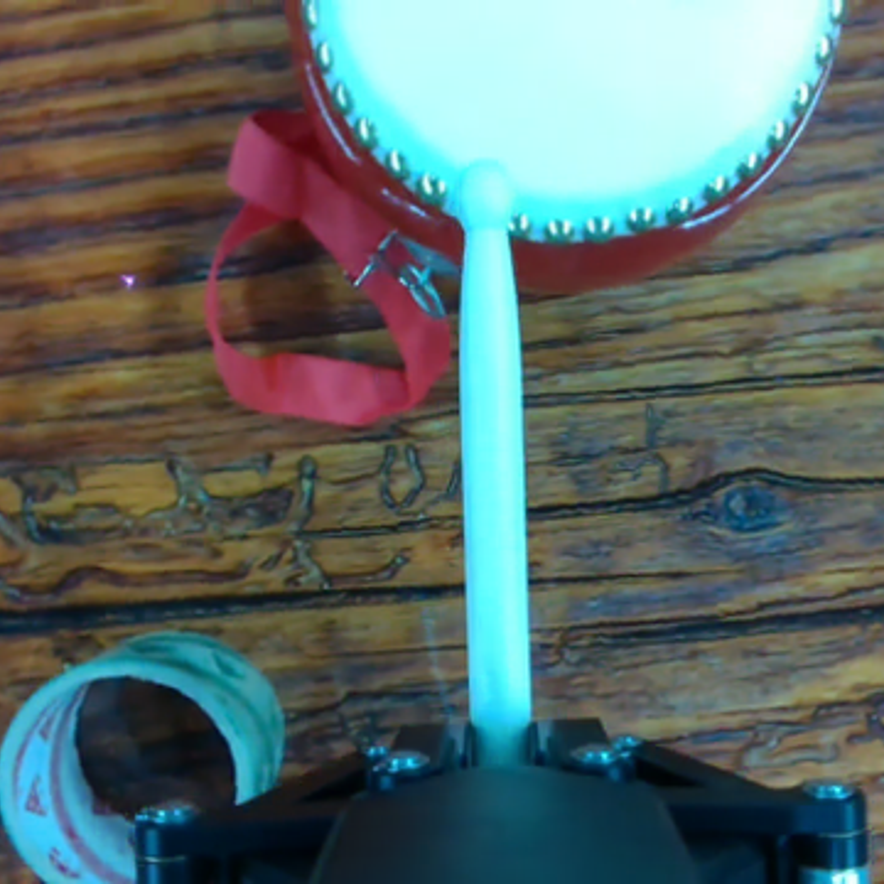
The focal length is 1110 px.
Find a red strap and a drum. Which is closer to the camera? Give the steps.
Red strap: pixel (315, 389), depth ~ 45.4 cm
Drum: pixel (632, 101), depth ~ 33.4 cm
Comparison: 33.4 < 45.4
Closer: drum
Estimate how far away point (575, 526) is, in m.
0.463
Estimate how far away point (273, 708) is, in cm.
44.1
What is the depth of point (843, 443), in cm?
45.7
